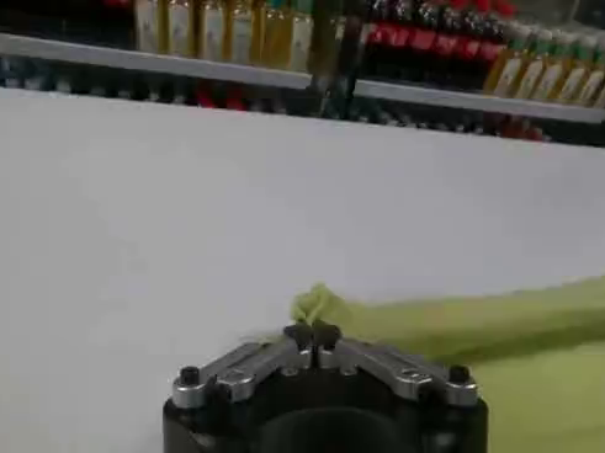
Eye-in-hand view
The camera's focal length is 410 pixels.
If you measured from the camera, would the shirt seen at (507, 356) or point (0, 380) be closer?
Point (0, 380)
Distance, point (425, 91) to the shirt seen at (507, 356)? Use inches. No need to be exact.
About 38 inches
Which of point (276, 120) and point (158, 62) is the camera farther from?
Point (158, 62)
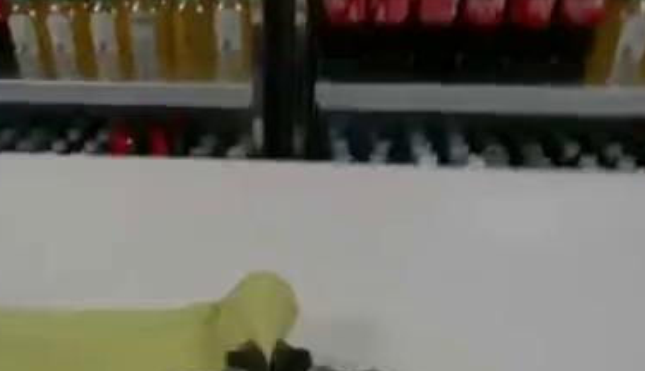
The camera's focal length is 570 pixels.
If you measured from the camera, would point (563, 248) or point (134, 16) be closer?
Point (563, 248)
Distance, point (549, 220) to point (165, 349)? Use inches. No need to be exact.
About 11 inches
Which of point (165, 349) and point (549, 220) is the camera farther from?
Point (549, 220)
